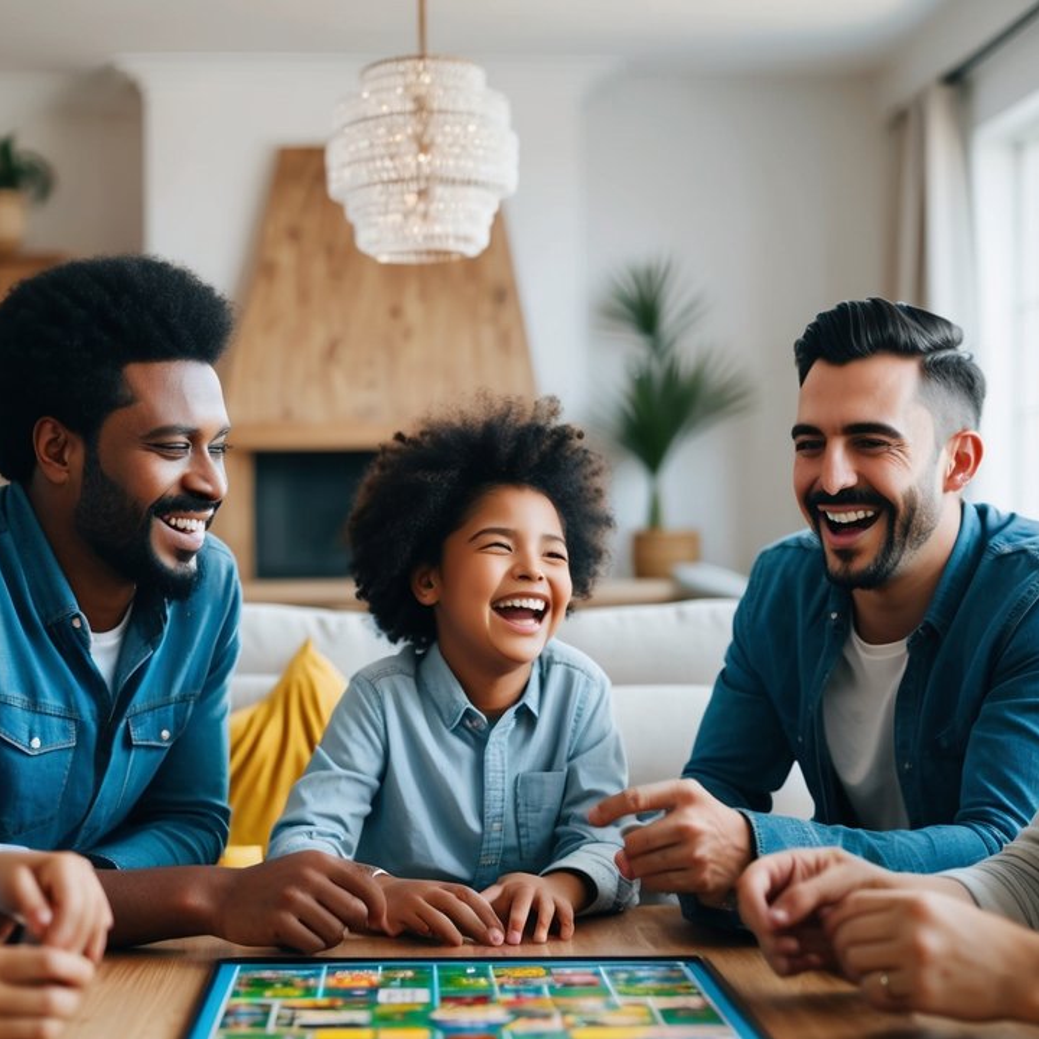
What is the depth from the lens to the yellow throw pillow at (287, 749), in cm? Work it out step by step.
Opposite edges: (322, 654), (222, 861)
True size across the view ≈ 40.3 cm
Size in pixels = sqrt((322 - 222)^2 + (861 - 654)^2) = 230 px
Focal length ≈ 1470 px
Distance = focal length * true size / size in pixels = 1470 * 40.3 / 230 = 257.6 cm
